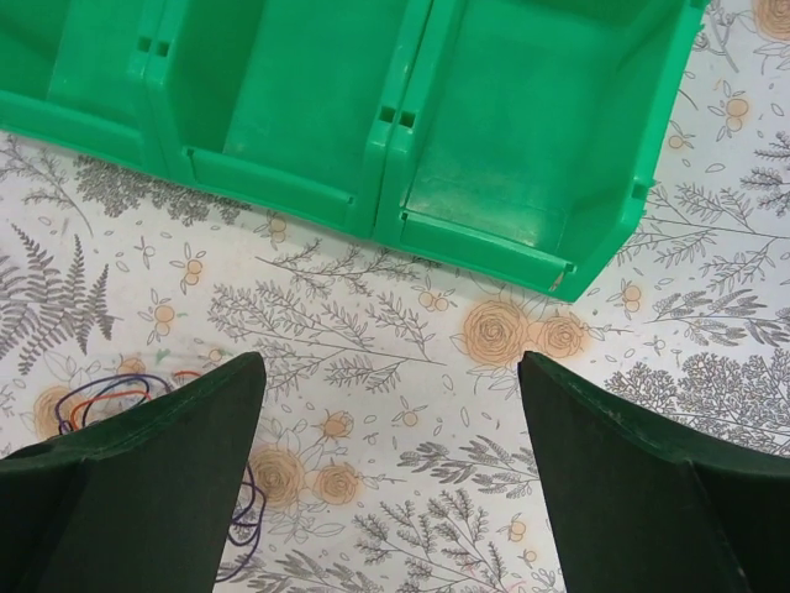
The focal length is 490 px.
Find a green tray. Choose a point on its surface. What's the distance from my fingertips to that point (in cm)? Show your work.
Where the fingertips would meet: at (390, 364), depth: about 14.9 cm
Green tray: at (520, 148), depth: about 29.9 cm
Ahead = object depth - fingertip depth = 29.9 - 14.9 = 15.0 cm
Right of the fingertips: about 7.9 cm
Down from the fingertips: about -11.4 cm
Distance = sqrt(ahead^2 + right^2 + down^2) = sqrt(15.0^2 + 7.9^2 + (-11.4)^2) = 20.4 cm
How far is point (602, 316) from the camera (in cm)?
30.3
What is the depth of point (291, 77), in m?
0.30
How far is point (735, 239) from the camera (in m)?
0.30
